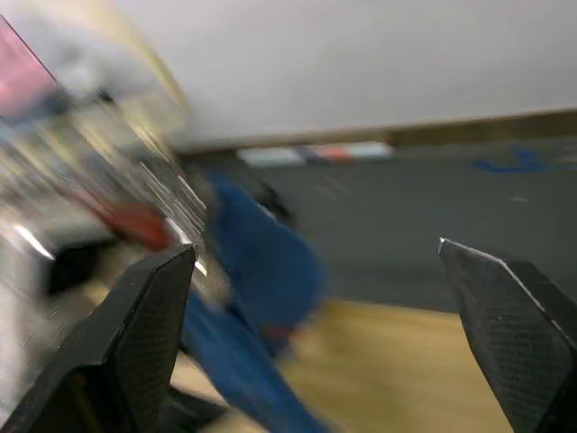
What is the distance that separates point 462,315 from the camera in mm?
93

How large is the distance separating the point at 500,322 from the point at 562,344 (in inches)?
0.59

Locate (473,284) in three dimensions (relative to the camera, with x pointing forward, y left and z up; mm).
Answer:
(86, -45, -17)

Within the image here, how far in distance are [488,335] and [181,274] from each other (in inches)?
2.94

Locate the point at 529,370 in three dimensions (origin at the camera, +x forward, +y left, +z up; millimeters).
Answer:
(65, -45, -29)

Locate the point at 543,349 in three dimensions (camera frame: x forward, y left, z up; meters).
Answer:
(0.061, -0.045, -0.024)

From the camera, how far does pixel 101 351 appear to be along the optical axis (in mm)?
59

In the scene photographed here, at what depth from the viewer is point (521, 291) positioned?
0.067 meters

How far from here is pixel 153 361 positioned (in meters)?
0.072

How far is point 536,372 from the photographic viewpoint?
64 millimetres

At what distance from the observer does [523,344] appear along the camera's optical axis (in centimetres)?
6.7

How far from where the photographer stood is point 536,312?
0.063m

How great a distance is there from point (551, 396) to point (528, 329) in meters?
0.011

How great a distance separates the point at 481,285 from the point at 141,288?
7.5 centimetres

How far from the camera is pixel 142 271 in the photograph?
78 mm

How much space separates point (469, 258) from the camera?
0.289ft
